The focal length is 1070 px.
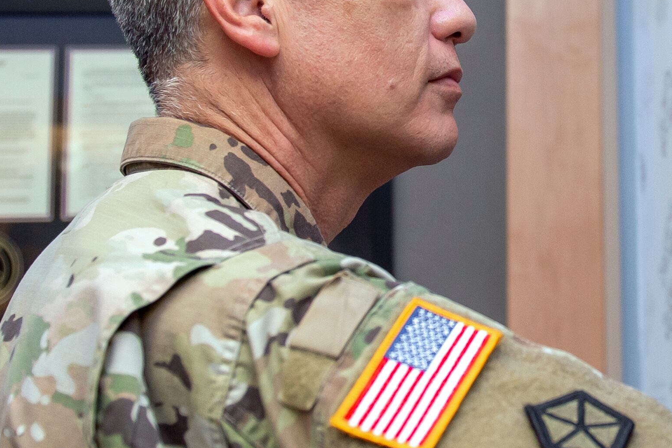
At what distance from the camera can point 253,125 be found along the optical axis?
2.64 ft

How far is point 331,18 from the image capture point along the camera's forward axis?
81cm

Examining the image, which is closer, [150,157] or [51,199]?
[150,157]

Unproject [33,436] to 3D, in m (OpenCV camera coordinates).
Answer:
(-0.16, 0.11, 0.58)

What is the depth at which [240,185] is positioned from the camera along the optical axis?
0.74 metres

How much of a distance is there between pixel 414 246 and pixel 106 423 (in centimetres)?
109

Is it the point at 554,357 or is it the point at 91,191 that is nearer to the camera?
the point at 554,357

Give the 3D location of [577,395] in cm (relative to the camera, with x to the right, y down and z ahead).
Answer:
(11, 8, 50)

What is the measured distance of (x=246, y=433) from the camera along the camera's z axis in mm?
527

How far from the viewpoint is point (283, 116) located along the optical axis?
2.67ft

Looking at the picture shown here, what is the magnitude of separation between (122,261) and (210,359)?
91 millimetres

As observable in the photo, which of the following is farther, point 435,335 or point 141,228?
point 141,228

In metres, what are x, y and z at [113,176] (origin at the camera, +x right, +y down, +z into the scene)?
(-0.33, -0.07, 1.65)

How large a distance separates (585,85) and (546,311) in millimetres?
345

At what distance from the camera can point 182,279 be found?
1.89 ft

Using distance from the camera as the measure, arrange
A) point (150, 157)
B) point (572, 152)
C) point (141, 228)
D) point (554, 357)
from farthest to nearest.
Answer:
point (572, 152) → point (150, 157) → point (141, 228) → point (554, 357)

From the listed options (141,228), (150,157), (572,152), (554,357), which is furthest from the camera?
(572,152)

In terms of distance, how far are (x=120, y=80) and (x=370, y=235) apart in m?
0.44

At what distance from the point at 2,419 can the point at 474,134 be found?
1131mm

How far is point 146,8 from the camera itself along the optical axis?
86 cm

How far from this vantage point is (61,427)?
57 cm

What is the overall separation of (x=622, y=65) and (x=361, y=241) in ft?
1.51

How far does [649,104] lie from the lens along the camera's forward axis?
132 cm
